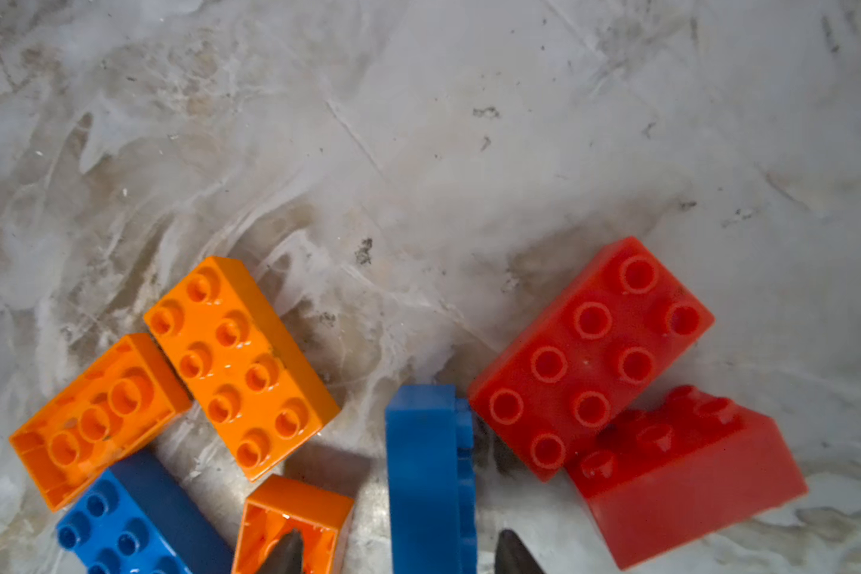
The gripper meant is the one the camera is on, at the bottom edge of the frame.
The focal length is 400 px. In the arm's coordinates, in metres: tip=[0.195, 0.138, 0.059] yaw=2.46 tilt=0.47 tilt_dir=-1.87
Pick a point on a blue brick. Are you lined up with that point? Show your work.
Blue brick: at (428, 516)
Going straight down, the gripper lands at: (406, 516)
Offset right in the image ≈ 0.006 m
Offset up in the image ≈ -0.001 m
Image right, in the arm's axes = (cos(yaw), sin(yaw)) = (cos(2.46), sin(2.46)) = (-0.777, 0.630)
Image up, in the arm's axes = (-sin(yaw), cos(yaw)) = (-0.630, -0.777)
Move = offset right × image right + offset up × image up = 0.006 × (-0.777, 0.630) + (-0.001) × (-0.630, -0.777) = (-0.004, 0.005) m
New position = tip + move = (0.195, 0.138) + (-0.004, 0.005) = (0.191, 0.143) m
Length of the move = √((-0.004)² + 0.005²) = 0.006 m
Lined up (within 0.02 m)? 0.006 < 0.02, so yes
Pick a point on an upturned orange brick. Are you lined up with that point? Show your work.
Upturned orange brick: at (325, 510)
Going straight down, the gripper lands at: (406, 516)
Offset right in the image ≈ -0.029 m
Offset up in the image ≈ -0.007 m
Image right, in the arm's axes = (cos(yaw), sin(yaw)) = (cos(2.46), sin(2.46)) = (-0.777, 0.630)
Image up, in the arm's axes = (-sin(yaw), cos(yaw)) = (-0.630, -0.777)
Move = offset right × image right + offset up × image up = -0.029 × (-0.777, 0.630) + (-0.007) × (-0.630, -0.777) = (0.027, -0.013) m
New position = tip + move = (0.195, 0.138) + (0.027, -0.013) = (0.222, 0.125) m
Length of the move = √(0.027² + (-0.013)²) = 0.030 m
Lined up (within 0.02 m)? 0.030 ≥ 0.02, so no
